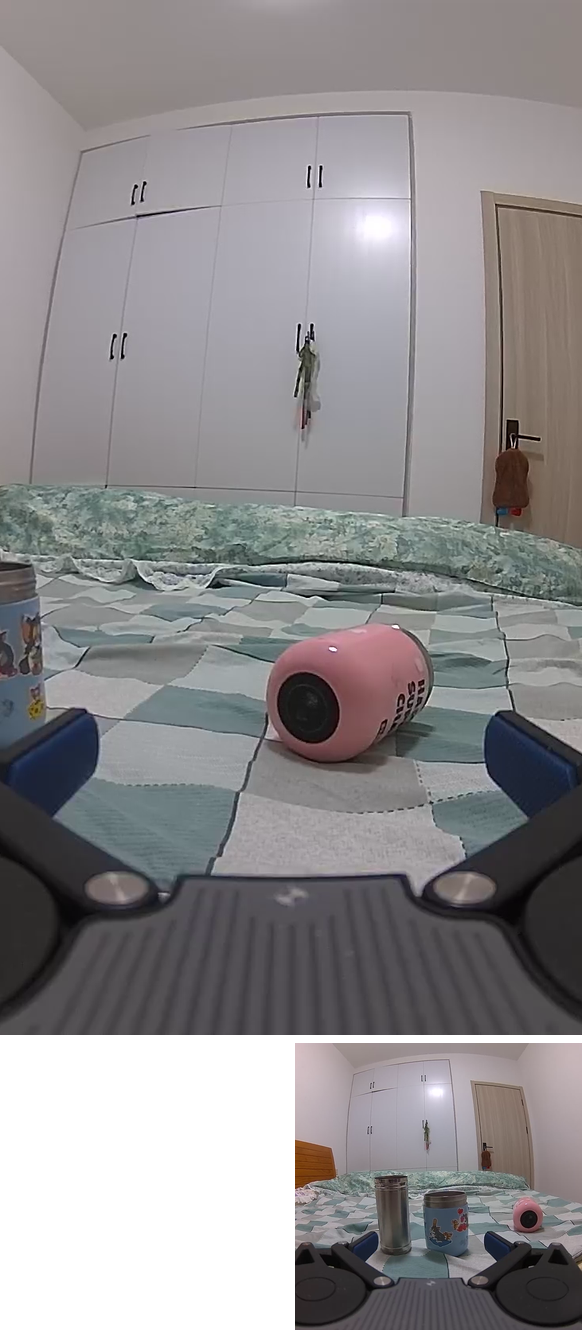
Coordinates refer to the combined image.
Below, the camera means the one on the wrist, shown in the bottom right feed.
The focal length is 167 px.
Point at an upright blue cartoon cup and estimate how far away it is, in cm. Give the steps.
Pixel: (445, 1222)
Opposite edges: (424, 1223), (468, 1223)
Span in pixels = 468 − 424 = 44 px
Actual span ≈ 7.6 cm
Depth = focal length × actual span ÷ span in pixels = 167 × 7.6 ÷ 44 = 28.8 cm
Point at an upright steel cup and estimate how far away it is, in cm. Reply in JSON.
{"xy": [393, 1214], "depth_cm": 28.4}
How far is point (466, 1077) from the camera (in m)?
2.136
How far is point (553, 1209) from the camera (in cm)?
50.7
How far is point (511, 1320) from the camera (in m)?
0.036
